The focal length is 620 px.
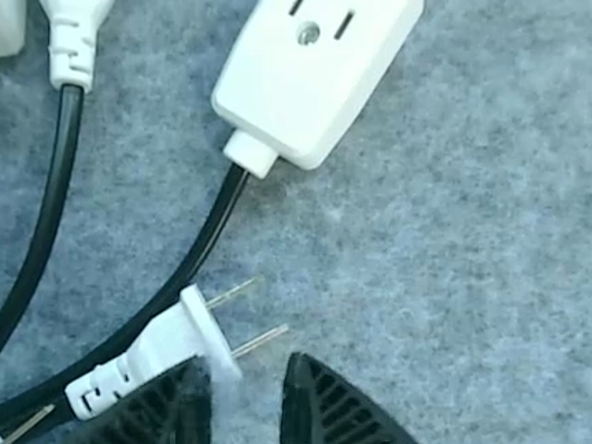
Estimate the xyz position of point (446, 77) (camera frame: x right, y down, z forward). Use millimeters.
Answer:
(37, -35, 158)

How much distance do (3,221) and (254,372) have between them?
0.231ft

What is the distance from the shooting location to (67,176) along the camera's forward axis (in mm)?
136

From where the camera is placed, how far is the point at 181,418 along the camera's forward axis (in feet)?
0.347

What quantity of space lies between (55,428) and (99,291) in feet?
0.108

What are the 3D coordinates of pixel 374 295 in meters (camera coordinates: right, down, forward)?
(0.019, 0.018, 0.148)

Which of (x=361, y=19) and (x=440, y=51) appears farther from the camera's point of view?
(x=440, y=51)

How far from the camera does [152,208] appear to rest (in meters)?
0.148

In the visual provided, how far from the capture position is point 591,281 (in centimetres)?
15.2

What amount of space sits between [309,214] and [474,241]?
0.040 m

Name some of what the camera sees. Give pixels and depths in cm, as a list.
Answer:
- single outlet socket (318, 47): 13.5 cm

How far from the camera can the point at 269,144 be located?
136 millimetres

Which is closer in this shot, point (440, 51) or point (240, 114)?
point (240, 114)

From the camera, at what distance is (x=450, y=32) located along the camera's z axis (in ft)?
0.525

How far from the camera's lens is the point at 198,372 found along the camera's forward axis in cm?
11.6

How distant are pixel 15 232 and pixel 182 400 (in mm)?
68

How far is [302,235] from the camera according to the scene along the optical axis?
0.489 ft

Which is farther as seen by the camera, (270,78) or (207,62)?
(207,62)
